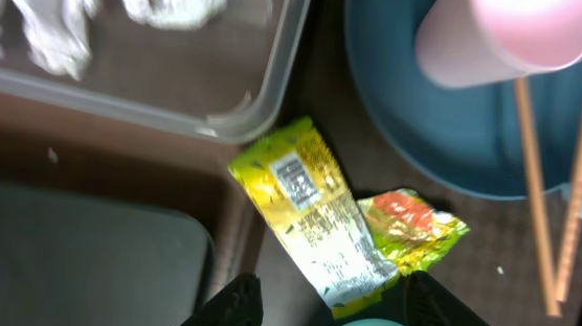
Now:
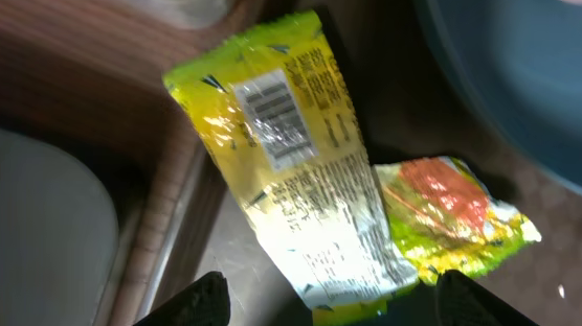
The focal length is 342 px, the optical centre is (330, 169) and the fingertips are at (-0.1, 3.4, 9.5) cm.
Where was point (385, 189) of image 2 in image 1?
[366, 215]
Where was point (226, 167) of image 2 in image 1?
[268, 214]
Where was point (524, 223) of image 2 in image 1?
[458, 222]
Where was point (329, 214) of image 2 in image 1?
[334, 233]
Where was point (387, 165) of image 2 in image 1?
[365, 199]
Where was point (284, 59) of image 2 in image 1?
[295, 145]
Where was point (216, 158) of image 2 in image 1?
[261, 209]
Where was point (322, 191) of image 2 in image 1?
[328, 220]
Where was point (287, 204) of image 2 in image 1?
[307, 231]
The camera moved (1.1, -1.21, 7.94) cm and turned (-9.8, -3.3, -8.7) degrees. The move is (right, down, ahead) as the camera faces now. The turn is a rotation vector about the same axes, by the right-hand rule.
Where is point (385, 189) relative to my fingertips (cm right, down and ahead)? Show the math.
In image 1: (366, 215)
Lens distortion: small
Corrected for the turn = (366, 215) rotated by (9.8, 3.3, 8.7) degrees = (383, 163)
Parallax in y = 163 - 189 = -26 px
Pixels from centre = 163 - 169 = -6 px
Depth = (focal length * move down - pixels from centre * move ahead) / parallax = (342 * (-1.21) - (-6) * 7.94) / (-26) = (-413.82 - (-47.64)) / (-26) = -366.18 / (-26) = 14.1 cm
Right of the camera = (x - centre x) * depth / focal length = (385 - 330) * 14.1 / 342 = 2.3 cm
Down from the camera = (y - centre y) * depth / focal length = (189 - 169) * 14.1 / 342 = 0.8 cm
Offset = (right, down, depth) - fingertips = (2.3, 0.8, 14.1) - (-0.1, 3.4, 9.5) = (2.4, -2.6, 4.6) cm
Between the fingers? no
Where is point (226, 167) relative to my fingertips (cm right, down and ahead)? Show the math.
In image 1: (268, 214)
Lens distortion: small
Corrected for the turn = (268, 214) rotated by (9.8, 3.3, 8.7) degrees = (287, 147)
Parallax in x = 287 - 226 = 61 px
Pixels from centre = 287 - 330 = -43 px
Depth = (focal length * move right - pixels from centre * move ahead) / parallax = (342 * 1.1 - (-43) * 7.94) / 61 = (376.2 - (-341.42)) / 61 = 717.62 / 61 = 11.8 cm
Right of the camera = (x - centre x) * depth / focal length = (226 - 330) * 11.8 / 342 = -3.6 cm
Down from the camera = (y - centre y) * depth / focal length = (167 - 169) * 11.8 / 342 = -0.1 cm
Offset = (right, down, depth) - fingertips = (-3.6, -0.1, 11.8) - (-0.1, 3.4, 9.5) = (-3.5, -3.5, 2.3) cm
Between the fingers? no
